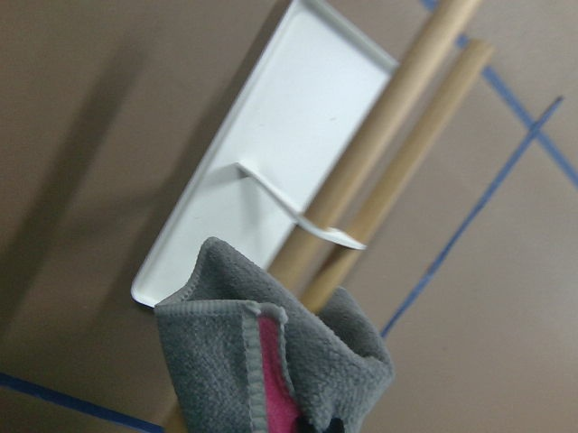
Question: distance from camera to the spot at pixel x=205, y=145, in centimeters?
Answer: Approx. 29.2 centimeters.

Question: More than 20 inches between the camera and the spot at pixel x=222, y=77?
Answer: No.

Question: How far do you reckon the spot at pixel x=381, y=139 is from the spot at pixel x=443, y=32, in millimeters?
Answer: Approx. 50 millimeters.

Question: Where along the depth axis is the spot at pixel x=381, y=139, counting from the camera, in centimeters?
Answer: Approx. 18.2 centimeters.

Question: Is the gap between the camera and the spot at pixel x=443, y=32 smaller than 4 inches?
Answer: No.

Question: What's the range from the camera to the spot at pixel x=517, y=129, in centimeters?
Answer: Approx. 37.7 centimeters.

